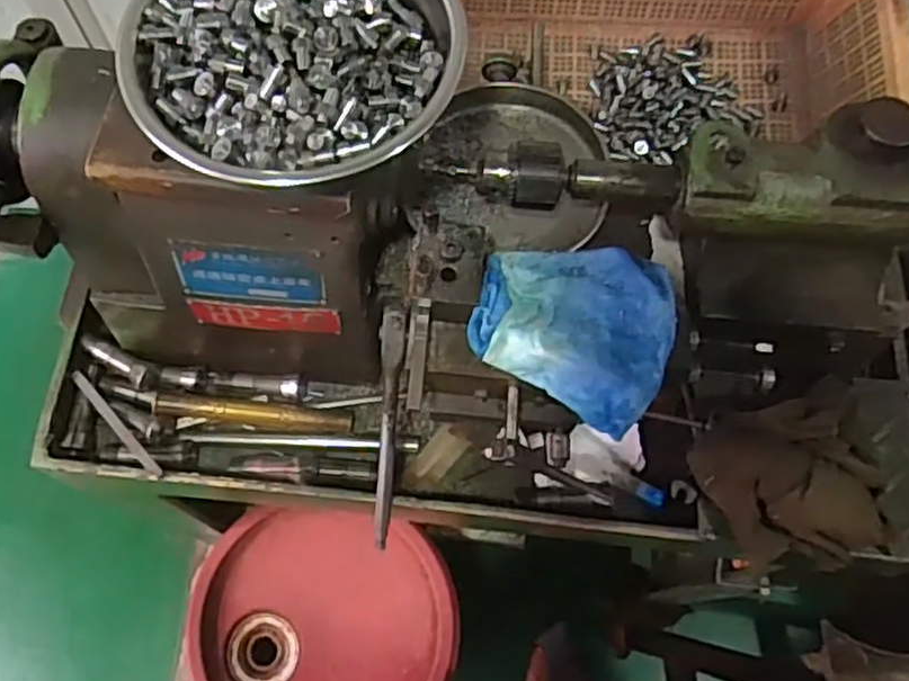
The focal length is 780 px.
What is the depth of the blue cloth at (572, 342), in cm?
44.5
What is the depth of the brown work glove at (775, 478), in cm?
56.4
